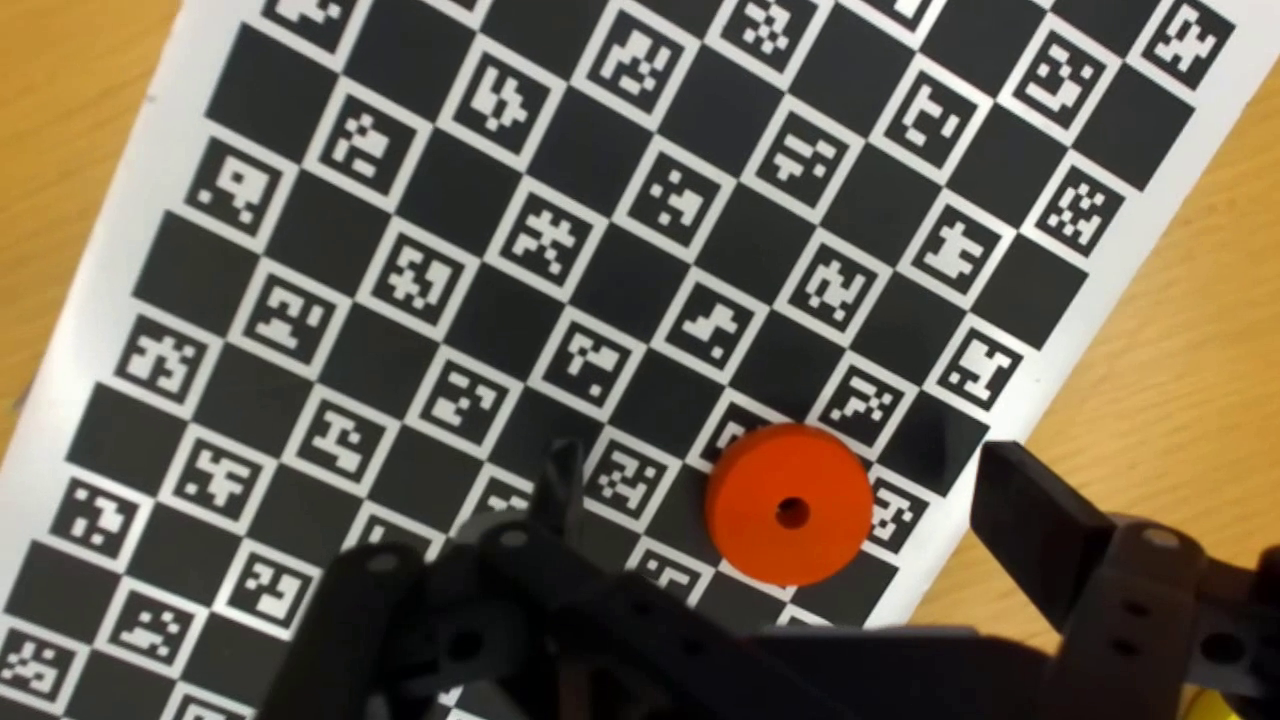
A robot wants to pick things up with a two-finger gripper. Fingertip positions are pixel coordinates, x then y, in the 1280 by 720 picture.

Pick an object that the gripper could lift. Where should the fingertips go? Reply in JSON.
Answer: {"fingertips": [[673, 565], [895, 429]]}

